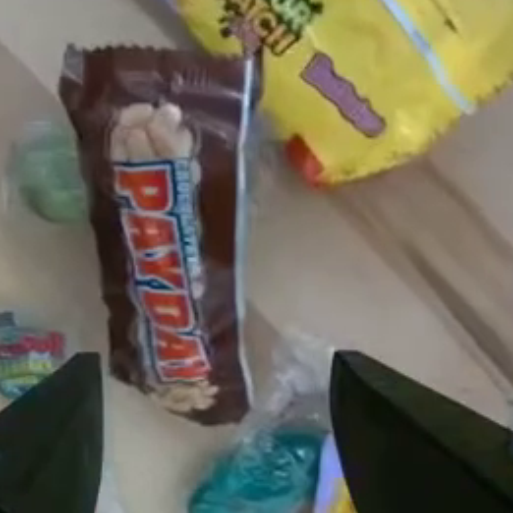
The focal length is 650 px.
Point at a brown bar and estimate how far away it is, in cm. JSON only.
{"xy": [160, 232], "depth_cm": 13.6}
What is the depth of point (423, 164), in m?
0.16
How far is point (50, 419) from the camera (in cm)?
7.9
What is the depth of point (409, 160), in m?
0.16
